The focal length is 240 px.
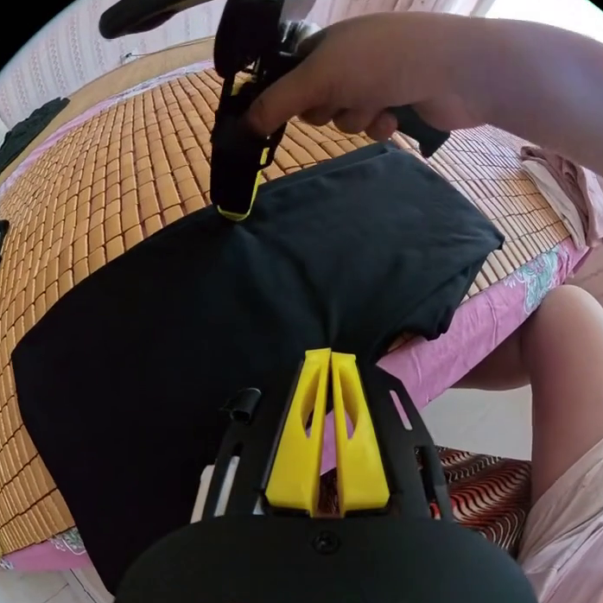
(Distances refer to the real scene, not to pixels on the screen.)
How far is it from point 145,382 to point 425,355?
26.6cm

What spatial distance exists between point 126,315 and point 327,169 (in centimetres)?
28.5

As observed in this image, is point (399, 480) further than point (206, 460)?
No

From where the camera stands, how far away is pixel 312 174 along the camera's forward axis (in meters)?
0.30

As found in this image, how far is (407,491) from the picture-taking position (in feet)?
0.16

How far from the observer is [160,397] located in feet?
0.59

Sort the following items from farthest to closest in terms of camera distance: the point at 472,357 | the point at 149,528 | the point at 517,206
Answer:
1. the point at 517,206
2. the point at 472,357
3. the point at 149,528

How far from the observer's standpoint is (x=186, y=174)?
0.31 m

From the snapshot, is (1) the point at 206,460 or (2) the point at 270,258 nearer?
(1) the point at 206,460

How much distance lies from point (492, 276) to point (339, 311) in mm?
233

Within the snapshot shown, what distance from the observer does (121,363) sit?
0.19 metres

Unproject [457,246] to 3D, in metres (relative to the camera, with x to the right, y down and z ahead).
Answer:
(0.196, -0.079, 0.273)

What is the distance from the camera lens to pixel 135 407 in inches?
6.84

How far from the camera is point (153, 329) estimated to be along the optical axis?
20.2 centimetres

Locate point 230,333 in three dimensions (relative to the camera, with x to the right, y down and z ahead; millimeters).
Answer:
(-62, 26, 207)

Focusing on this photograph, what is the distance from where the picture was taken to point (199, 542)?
36 mm

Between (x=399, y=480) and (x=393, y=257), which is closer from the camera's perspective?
(x=399, y=480)

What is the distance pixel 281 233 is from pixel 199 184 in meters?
0.15

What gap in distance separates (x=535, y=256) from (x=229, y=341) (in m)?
0.49

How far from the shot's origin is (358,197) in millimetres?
285

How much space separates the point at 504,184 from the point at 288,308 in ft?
1.78

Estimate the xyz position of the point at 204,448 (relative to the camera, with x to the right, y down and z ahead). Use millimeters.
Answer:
(-84, 115, 168)

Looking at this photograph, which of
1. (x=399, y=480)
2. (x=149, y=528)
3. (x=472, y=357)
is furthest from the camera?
(x=472, y=357)
